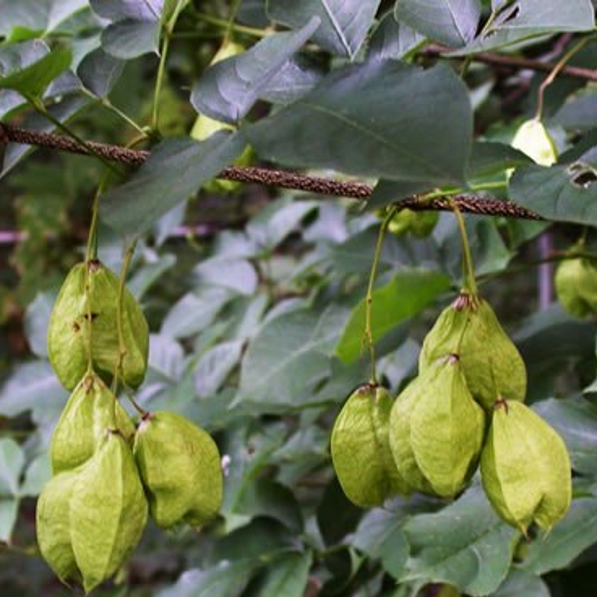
What's the grasp width for the inflated seed pod cluster at column 112, row 442, in inches? Format: JSON
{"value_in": 1.7}
Report the longest visible dimension of the green seed pod at column 106, row 511. [inches] Format: JSON
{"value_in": 1.8}
Determine the length of the inflated seed pod cluster at column 112, row 442. [inches] Format: JSON
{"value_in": 3.5}
The pod stem at column 88, row 266, length end to end, in inches? Format: JSON
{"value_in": 2.3}
